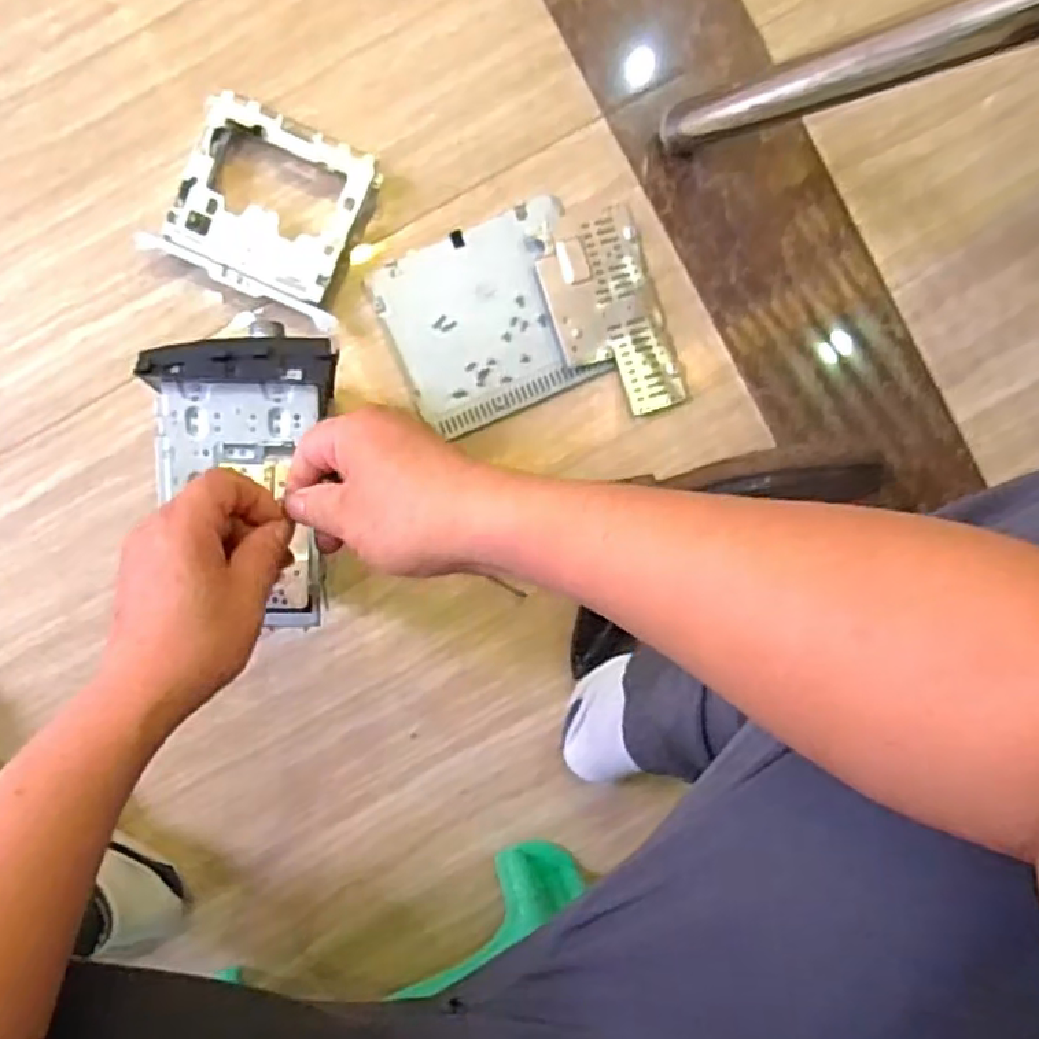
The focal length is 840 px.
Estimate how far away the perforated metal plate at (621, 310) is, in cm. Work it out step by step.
Opposite edges: (576, 215), (639, 417)
Physical size ~ 18.0 cm
Size in the image = sqrt((639 - 576)**2 + (417 - 215)**2) = 212 px
Distance from the camera = focal length * physical size / size in the image = 840 * 18.0 / 212 = 71.3 cm
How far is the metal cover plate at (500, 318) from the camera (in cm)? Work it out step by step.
Opposite edges: (368, 294), (563, 209)
Physical size ~ 18.2 cm
Size in the image = sqrt((563 - 368)**2 + (294 - 209)**2) = 213 px
Distance from the camera = focal length * physical size / size in the image = 840 * 18.2 / 213 = 71.8 cm
